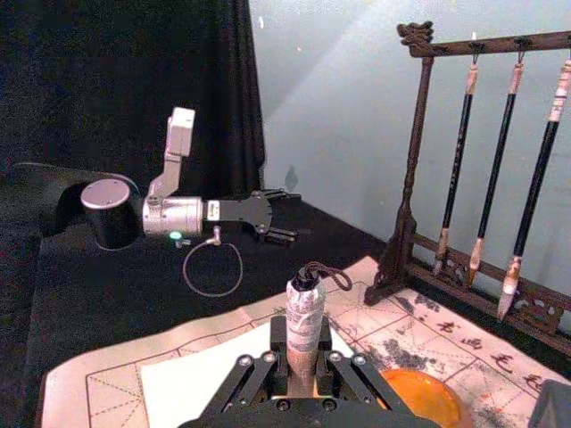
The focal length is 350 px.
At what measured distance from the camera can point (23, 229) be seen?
17.70 inches

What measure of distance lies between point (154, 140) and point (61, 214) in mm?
562

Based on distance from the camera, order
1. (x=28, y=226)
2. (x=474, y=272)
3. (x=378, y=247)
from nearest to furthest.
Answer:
(x=474, y=272), (x=28, y=226), (x=378, y=247)

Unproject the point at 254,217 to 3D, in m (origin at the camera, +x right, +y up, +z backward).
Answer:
(-0.040, -0.004, -0.489)

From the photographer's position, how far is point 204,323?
482mm

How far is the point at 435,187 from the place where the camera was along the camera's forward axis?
587 millimetres

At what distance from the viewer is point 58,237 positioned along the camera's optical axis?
2.537 ft

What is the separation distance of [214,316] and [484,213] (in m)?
0.369

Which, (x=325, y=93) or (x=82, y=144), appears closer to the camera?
(x=325, y=93)

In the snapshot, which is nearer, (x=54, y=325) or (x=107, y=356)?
(x=107, y=356)

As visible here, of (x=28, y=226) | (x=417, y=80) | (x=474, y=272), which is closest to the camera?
(x=474, y=272)

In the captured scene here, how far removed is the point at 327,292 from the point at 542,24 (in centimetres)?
43.8

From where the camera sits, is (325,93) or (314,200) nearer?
(325,93)

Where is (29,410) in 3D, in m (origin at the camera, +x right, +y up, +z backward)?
(-0.257, -0.199, -0.353)

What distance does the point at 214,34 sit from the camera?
978mm

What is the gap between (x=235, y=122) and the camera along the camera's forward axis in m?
1.045

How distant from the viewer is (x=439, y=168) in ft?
1.877

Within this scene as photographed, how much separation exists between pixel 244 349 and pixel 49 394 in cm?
20.9

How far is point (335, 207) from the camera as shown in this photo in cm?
84.1

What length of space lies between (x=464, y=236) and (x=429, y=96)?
9.10 inches

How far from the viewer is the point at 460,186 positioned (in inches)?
21.51

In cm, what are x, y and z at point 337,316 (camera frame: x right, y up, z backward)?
(7.5, -14.3, -48.8)

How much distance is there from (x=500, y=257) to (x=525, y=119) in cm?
19.7
